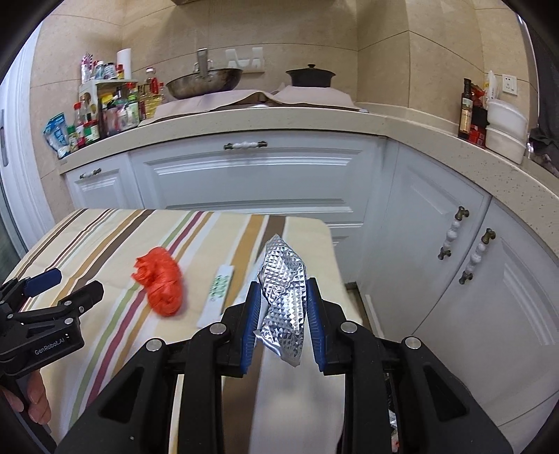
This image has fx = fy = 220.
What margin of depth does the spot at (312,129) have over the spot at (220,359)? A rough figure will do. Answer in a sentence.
Depth difference is 46 centimetres.
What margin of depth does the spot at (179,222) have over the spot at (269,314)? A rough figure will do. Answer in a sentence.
Depth difference is 26 centimetres.
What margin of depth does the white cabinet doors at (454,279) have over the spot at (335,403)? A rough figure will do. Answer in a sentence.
Depth difference is 19 centimetres.
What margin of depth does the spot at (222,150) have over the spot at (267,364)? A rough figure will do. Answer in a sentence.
Depth difference is 39 centimetres.
